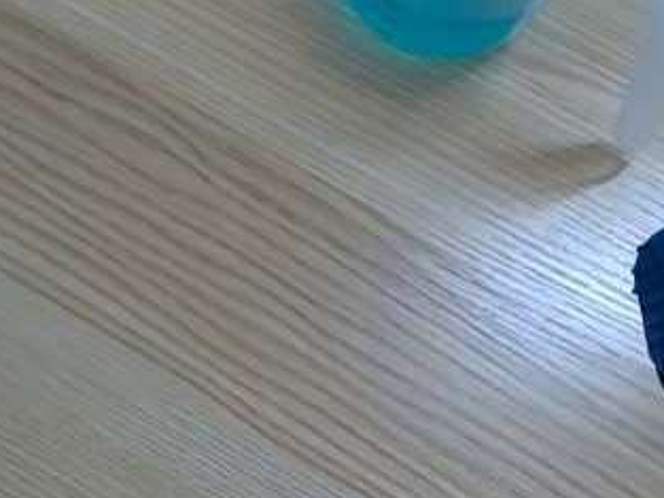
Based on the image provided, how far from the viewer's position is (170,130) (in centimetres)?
28.0

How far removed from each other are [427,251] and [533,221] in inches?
1.51

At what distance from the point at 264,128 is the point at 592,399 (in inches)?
5.50

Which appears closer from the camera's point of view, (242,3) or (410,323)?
(410,323)

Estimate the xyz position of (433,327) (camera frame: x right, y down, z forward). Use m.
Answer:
(0.033, 0.025, 0.265)

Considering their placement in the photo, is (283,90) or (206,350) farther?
(283,90)

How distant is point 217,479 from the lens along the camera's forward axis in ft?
0.813

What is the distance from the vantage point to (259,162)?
0.279 meters

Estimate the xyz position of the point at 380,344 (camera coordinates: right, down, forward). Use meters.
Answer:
(0.016, 0.030, 0.263)

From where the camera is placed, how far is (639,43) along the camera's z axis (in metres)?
0.302

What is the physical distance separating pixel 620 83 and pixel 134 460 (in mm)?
209

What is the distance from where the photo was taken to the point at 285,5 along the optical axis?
0.297m

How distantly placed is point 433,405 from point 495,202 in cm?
7.2

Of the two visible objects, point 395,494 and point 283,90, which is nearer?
point 395,494

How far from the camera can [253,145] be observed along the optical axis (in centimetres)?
28.0

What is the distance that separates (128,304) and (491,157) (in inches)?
5.10

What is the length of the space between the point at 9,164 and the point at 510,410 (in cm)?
17.9

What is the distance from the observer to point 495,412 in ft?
0.848

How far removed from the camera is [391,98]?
0.947 ft

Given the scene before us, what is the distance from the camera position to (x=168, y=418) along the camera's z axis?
0.252 meters

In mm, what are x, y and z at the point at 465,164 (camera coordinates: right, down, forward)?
(46, -29, 283)
